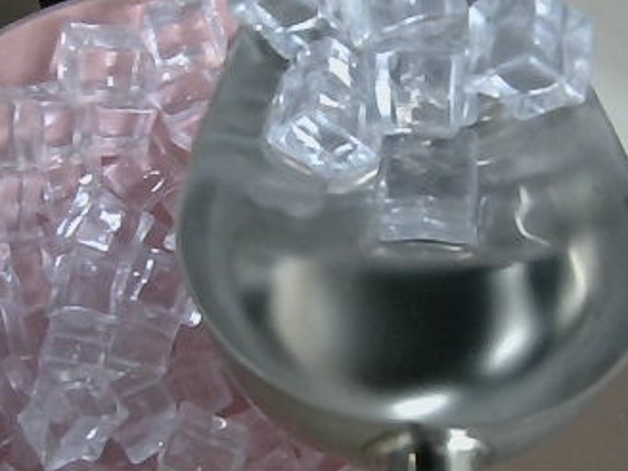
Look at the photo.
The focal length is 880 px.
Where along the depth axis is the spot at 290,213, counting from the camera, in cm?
14.1 centimetres.

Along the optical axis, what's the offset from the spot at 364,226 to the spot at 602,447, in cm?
19.6 centimetres.

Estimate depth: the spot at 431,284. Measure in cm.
12.9 centimetres.

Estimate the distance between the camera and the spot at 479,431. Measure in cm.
11.8 centimetres.

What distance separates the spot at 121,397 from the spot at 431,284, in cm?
17.2 centimetres.

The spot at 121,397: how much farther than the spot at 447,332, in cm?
15.2 centimetres.

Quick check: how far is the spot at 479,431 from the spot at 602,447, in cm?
23.9 centimetres.

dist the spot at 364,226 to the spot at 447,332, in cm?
2.2 centimetres.

